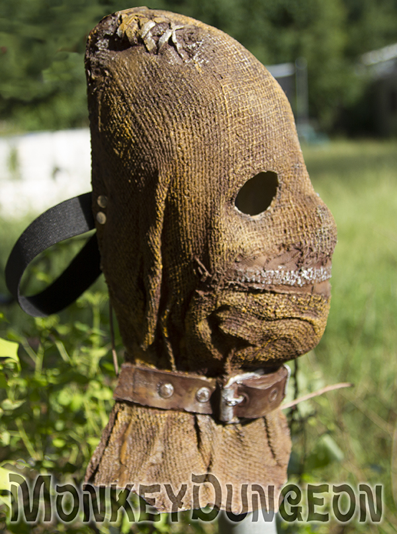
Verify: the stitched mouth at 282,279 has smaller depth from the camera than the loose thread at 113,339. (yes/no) yes
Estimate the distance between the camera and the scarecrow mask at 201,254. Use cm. 59.7
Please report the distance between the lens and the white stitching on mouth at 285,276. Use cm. 60.8
